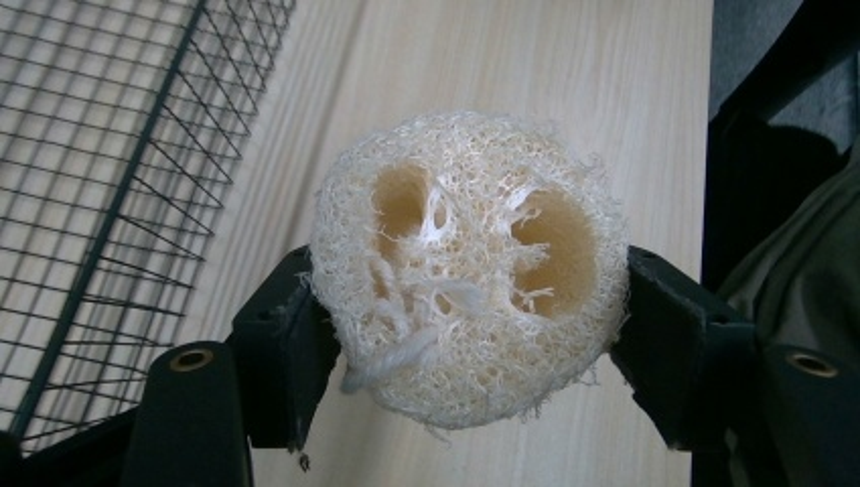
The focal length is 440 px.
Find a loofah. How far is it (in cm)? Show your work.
Location: (469, 238)
Endpoints: (468, 112), (468, 425)
Size in the image = 425 - 112 = 313 px
Actual size: about 5.7 cm
Distance from the camera = focal length * actual size / size in the image = 440 * 5.7 / 313 = 8.0 cm
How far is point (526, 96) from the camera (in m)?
0.24
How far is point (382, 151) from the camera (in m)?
0.08
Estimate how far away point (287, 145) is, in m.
0.22
